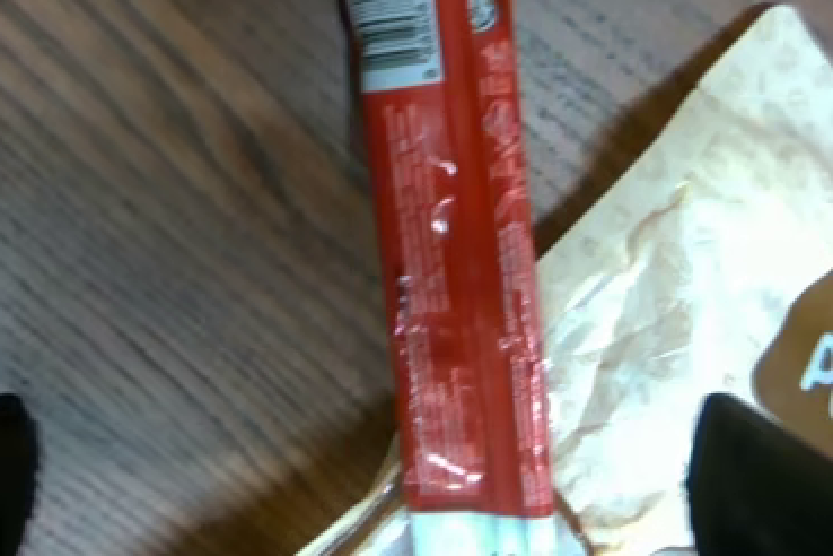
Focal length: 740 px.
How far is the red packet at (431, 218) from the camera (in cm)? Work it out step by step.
Real span: about 2.8 cm
Opposite edges: (378, 223), (529, 211)
Span in the image = sqrt((529 - 378)^2 + (223 - 211)^2) = 151 px
Depth = focal length * real span / span in the image = 740 * 2.8 / 151 = 13.7 cm
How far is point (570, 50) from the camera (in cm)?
14.6
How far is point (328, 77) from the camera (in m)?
0.142
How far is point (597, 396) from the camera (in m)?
0.146
